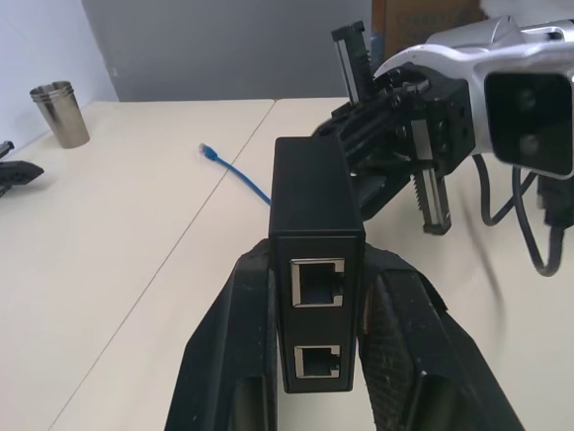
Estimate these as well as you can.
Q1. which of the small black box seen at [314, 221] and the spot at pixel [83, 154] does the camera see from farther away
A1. spot at pixel [83, 154]

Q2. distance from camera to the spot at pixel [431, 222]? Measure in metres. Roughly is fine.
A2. 0.21

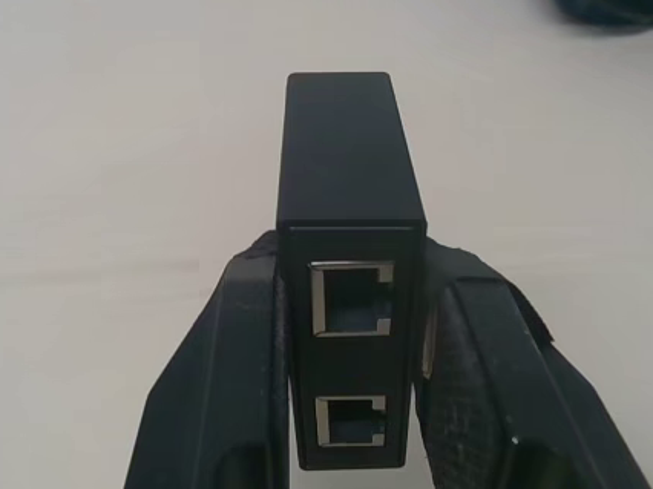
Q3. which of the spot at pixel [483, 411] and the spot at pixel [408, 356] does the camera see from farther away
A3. spot at pixel [408, 356]

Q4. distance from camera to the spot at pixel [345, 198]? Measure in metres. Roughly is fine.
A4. 0.08

